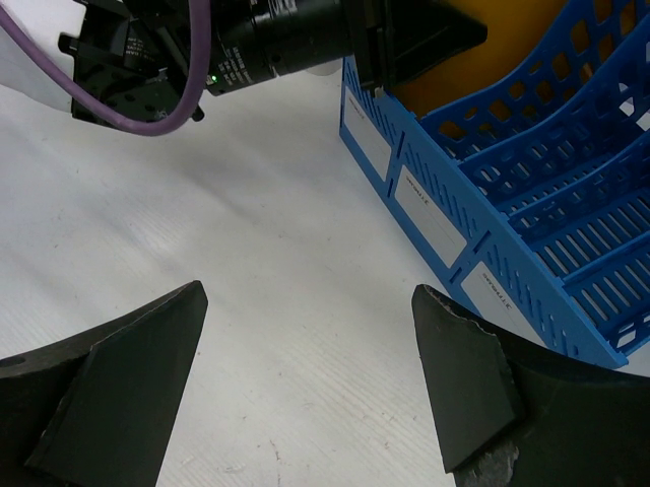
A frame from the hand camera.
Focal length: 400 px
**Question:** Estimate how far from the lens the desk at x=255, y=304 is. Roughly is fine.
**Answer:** 36 centimeters

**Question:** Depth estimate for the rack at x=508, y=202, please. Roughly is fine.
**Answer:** 40 centimeters

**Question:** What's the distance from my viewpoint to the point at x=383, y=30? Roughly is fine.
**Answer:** 25 centimeters

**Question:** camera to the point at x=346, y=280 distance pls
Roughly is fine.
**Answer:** 37 centimeters

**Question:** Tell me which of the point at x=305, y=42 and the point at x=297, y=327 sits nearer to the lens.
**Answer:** The point at x=305, y=42

